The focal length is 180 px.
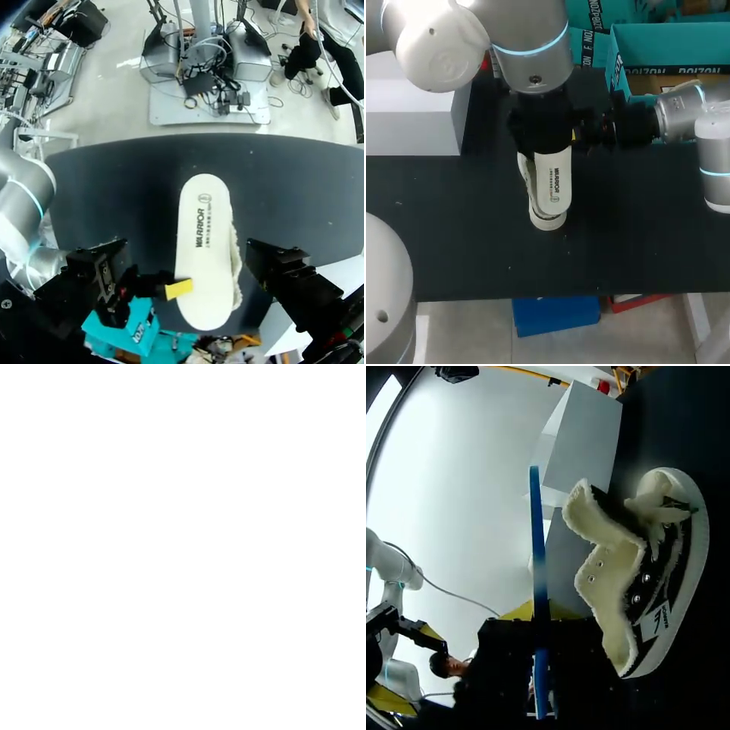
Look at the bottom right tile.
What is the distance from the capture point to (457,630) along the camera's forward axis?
1511mm

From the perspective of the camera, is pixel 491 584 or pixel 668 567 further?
pixel 491 584

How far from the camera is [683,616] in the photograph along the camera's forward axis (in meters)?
0.138

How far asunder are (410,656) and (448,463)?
219.9cm

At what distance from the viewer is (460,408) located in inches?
46.54

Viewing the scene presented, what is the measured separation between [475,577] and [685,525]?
1.587m

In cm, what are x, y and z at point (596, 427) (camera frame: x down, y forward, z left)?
(-26.2, 32.0, -11.0)

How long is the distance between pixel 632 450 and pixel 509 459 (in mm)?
1359

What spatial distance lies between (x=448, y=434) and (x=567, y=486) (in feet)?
5.152

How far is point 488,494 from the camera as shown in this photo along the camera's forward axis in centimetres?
141.6

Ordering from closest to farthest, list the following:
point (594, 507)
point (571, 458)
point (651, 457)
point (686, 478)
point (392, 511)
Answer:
point (594, 507) < point (686, 478) < point (651, 457) < point (571, 458) < point (392, 511)

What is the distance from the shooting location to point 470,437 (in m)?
1.279

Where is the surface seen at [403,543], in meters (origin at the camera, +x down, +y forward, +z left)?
(-0.025, 1.257, 1.317)

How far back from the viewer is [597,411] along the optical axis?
1.022 feet

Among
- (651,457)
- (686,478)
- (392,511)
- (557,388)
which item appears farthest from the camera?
(557,388)

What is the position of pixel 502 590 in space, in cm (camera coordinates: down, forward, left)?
(39.3, 157.7, 41.0)

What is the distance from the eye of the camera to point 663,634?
0.136 meters

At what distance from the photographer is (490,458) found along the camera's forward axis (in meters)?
1.366

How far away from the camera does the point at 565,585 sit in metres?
0.467

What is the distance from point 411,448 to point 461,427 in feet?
1.747

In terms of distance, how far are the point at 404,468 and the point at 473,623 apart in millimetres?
1639

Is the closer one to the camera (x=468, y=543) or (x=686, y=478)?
(x=686, y=478)

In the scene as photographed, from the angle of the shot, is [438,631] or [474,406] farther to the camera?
[438,631]
